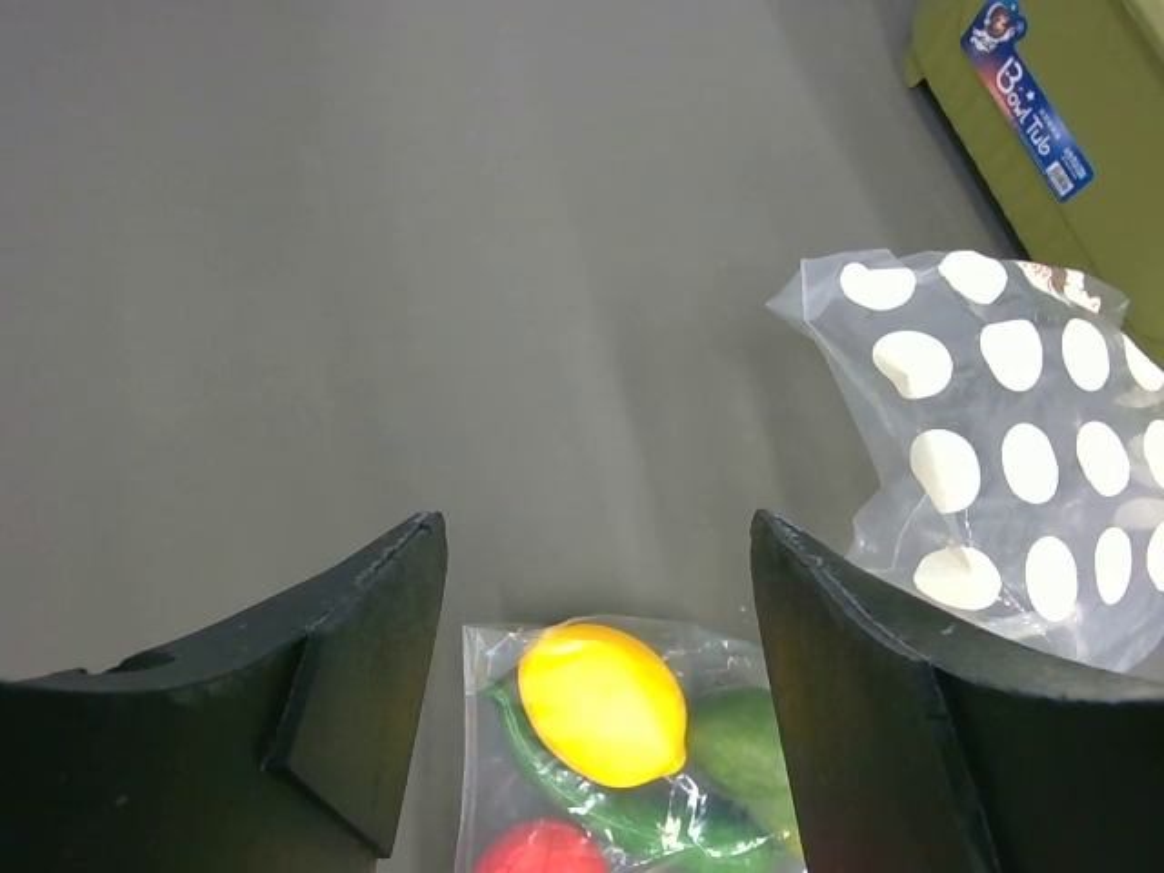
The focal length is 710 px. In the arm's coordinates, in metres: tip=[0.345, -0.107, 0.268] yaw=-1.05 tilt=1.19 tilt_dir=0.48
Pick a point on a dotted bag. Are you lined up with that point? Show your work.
Dotted bag: pixel (1004, 401)
Going straight down, the gripper lands at: (557, 613)
Offset right in the image ≈ 0.158 m
Offset up in the image ≈ 0.065 m
Image right, in the arm's axes = (cos(yaw), sin(yaw)) = (cos(-1.05), sin(-1.05)) = (0.498, -0.867)
Image up, in the arm's axes = (-sin(yaw), cos(yaw)) = (0.867, 0.498)
Move = offset right * image right + offset up * image up = 0.158 * (0.498, -0.867) + 0.065 * (0.867, 0.498) = (0.135, -0.105) m
Goal = tip + move = (0.345, -0.107) + (0.135, -0.105) = (0.480, -0.212) m
Distance to move = sqrt(0.135^2 + (-0.105)^2) = 0.171 m
Lined up (within 0.02 m)? 0.171 >= 0.02, so no
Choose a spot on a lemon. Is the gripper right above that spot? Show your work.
Lemon: pixel (604, 704)
Going straight down, the gripper lands at: (557, 613)
Offset right in the image ≈ 0.020 m
Offset up in the image ≈ -0.044 m
Image right, in the arm's axes = (cos(yaw), sin(yaw)) = (cos(-1.05), sin(-1.05)) = (0.498, -0.867)
Image up, in the arm's axes = (-sin(yaw), cos(yaw)) = (0.867, 0.498)
Move = offset right * image right + offset up * image up = 0.020 * (0.498, -0.867) + (-0.044) * (0.867, 0.498) = (-0.028, -0.039) m
Goal = tip + move = (0.345, -0.107) + (-0.028, -0.039) = (0.317, -0.146) m
Distance to move = sqrt((-0.028)^2 + (-0.039)^2) = 0.048 m
Lined up (within 0.02 m)? 0.048 >= 0.02, so no
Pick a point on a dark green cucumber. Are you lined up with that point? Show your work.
Dark green cucumber: pixel (673, 819)
Going straight down, the gripper lands at: (557, 613)
Offset right in the image ≈ 0.055 m
Offset up in the image ≈ -0.096 m
Image right, in the arm's axes = (cos(yaw), sin(yaw)) = (cos(-1.05), sin(-1.05)) = (0.498, -0.867)
Image up, in the arm's axes = (-sin(yaw), cos(yaw)) = (0.867, 0.498)
Move = offset right * image right + offset up * image up = 0.055 * (0.498, -0.867) + (-0.096) * (0.867, 0.498) = (-0.056, -0.095) m
Goal = tip + move = (0.345, -0.107) + (-0.056, -0.095) = (0.289, -0.202) m
Distance to move = sqrt((-0.056)^2 + (-0.095)^2) = 0.110 m
Lined up (within 0.02 m)? 0.110 >= 0.02, so no
